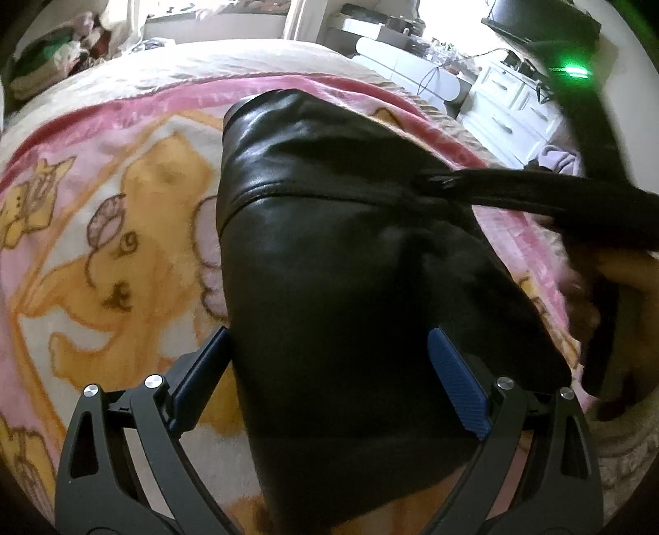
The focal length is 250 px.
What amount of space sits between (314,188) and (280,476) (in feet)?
0.46

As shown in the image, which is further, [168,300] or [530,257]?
[530,257]

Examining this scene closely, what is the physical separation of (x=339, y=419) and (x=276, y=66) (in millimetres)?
822

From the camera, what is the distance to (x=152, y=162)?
236mm

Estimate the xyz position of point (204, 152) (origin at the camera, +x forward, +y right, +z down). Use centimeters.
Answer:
(26.3, -15.3, -13.4)

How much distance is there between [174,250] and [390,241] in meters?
0.17

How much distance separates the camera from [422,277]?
0.401 ft

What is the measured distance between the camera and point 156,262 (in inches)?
6.78

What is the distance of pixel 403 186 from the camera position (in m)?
0.15

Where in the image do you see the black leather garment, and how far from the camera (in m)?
[351, 263], 0.116 m

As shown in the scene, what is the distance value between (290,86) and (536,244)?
0.57 m

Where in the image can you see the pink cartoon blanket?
(103, 247)

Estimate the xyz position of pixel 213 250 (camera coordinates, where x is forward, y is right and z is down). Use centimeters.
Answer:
(19.4, -9.6, -1.0)

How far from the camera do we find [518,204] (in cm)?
9.0

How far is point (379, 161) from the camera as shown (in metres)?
0.15

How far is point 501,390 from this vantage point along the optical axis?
0.196 feet

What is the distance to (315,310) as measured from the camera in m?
0.10

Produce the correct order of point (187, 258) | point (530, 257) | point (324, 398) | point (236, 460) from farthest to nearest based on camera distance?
point (530, 257) > point (187, 258) > point (236, 460) > point (324, 398)

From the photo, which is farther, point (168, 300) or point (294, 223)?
point (168, 300)
